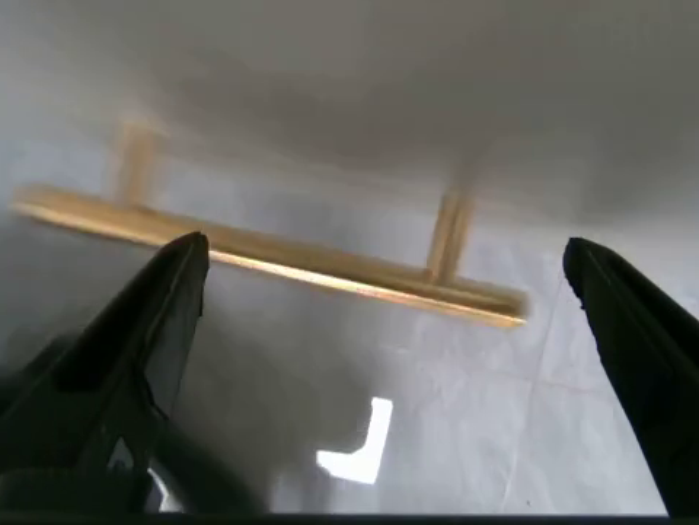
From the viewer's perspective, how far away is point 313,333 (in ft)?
1.897

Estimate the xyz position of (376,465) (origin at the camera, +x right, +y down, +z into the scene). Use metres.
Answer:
(0.033, 0.253, 0.593)

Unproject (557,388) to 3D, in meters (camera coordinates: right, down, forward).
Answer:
(0.258, 0.157, 0.590)

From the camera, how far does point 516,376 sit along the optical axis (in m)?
0.586

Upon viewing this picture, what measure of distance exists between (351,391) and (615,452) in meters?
0.351

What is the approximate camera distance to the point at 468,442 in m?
0.584

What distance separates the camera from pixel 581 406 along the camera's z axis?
59.7 cm

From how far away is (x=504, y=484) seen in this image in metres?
0.587

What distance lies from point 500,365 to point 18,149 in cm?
62.2

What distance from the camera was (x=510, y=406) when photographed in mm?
586

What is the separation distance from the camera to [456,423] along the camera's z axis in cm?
58.4

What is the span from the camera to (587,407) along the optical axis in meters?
0.599

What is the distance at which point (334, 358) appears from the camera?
58.1 cm

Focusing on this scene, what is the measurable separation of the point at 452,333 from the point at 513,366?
0.087m

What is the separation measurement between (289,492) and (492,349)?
0.313 meters

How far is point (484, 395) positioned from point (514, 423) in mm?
51

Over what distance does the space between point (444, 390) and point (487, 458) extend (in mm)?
100

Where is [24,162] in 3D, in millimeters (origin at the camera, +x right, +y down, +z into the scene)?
(-374, -115, 549)
